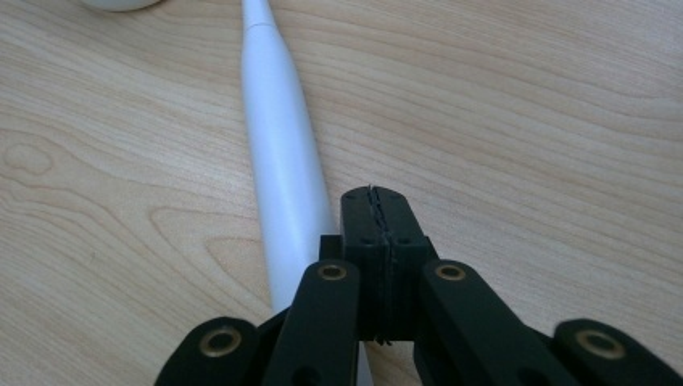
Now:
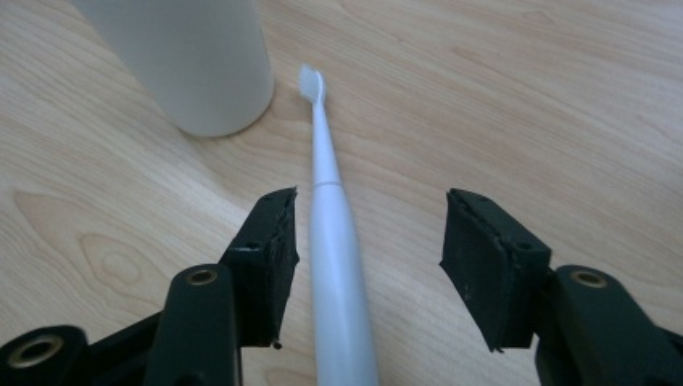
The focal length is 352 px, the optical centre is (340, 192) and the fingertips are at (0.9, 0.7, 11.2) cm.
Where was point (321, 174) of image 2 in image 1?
[251, 16]
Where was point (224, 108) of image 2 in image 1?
out of view
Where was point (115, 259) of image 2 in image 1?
[19, 151]
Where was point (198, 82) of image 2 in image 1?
out of view
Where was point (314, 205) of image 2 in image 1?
[245, 48]
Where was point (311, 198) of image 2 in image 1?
[242, 43]
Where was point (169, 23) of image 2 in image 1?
out of view
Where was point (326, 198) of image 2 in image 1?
[258, 40]
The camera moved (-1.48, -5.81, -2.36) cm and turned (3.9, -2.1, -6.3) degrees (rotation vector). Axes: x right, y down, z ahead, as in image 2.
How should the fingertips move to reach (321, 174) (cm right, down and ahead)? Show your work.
Match in image 1: (251, 16)
Lens distortion: small
Corrected for the turn = (251, 16) rotated by (-3.9, 2.1, 6.3) degrees = (285, 39)
Parallax in y = 39 - 174 = -135 px
Pixels from centre = 39 - 192 = -153 px
Depth = (focal length * move down - pixels from centre * move ahead) / parallax = (352 * (-5.81) - (-153) * (-2.36)) / (-135) = (-2045.12 - 361.08) / (-135) = -2406.2 / (-135) = 17.8 cm
Right of the camera = (x - centre x) * depth / focal length = (321 - 340) * 17.8 / 352 = -1.0 cm
Down from the camera = (y - centre y) * depth / focal length = (174 - 192) * 17.8 / 352 = -0.9 cm
Offset = (right, down, depth) - fingertips = (-1.0, -0.9, 17.8) - (0.9, 0.7, 11.2) = (-1.9, -1.6, 6.6) cm
Would closing now pinch that exact spot? no
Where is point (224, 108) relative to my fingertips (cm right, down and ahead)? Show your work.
Match in image 1: out of view, so can't triangulate
Estimated depth: about 19.1 cm
Right of the camera = (x - centre x) * depth / focal length = (224 - 340) * 19.1 / 352 = -6.3 cm
Down from the camera = (y - centre y) * depth / focal length = (108 - 192) * 19.1 / 352 = -4.6 cm
Offset = (right, down, depth) - fingertips = (-6.3, -4.6, 19.1) - (0.9, 0.7, 11.2) = (-7.2, -5.3, 7.9) cm
Would closing now pinch that exact spot? no
